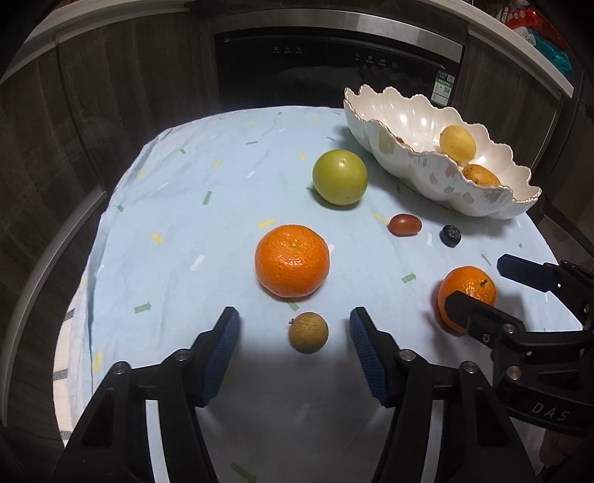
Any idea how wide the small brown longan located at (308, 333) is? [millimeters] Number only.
22

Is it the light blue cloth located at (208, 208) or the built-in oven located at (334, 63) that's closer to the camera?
light blue cloth

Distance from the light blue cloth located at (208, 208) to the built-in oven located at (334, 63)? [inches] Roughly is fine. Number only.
18

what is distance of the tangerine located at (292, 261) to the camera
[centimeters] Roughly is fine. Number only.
12

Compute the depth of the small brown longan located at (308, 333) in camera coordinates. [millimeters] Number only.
114

